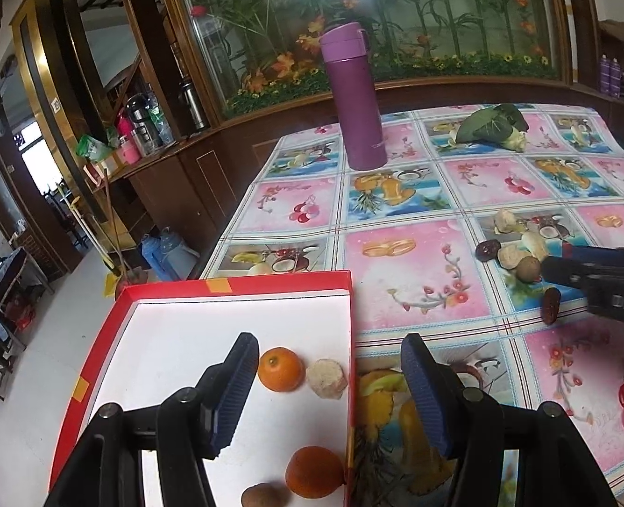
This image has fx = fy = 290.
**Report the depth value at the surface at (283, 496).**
Maybe 13.0 cm.

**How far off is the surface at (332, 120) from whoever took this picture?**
120.9 cm, roughly.

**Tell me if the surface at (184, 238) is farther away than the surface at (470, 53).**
Yes

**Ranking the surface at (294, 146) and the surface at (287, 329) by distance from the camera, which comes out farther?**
It would be the surface at (294, 146).

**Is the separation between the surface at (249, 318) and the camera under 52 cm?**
Yes

